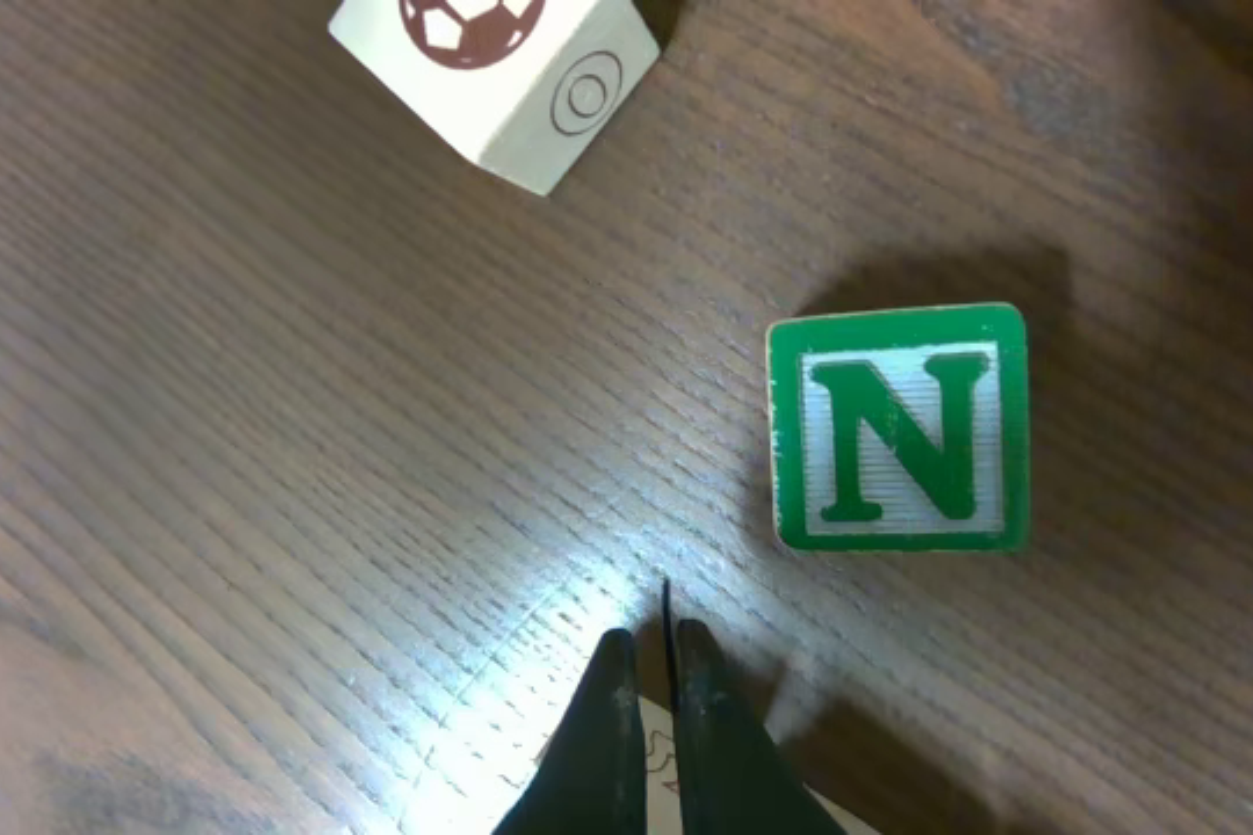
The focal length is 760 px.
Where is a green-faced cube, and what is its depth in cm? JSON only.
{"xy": [899, 381], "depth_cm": 8.8}
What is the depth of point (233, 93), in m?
0.140
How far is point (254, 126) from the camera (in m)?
0.140
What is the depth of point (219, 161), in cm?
14.2
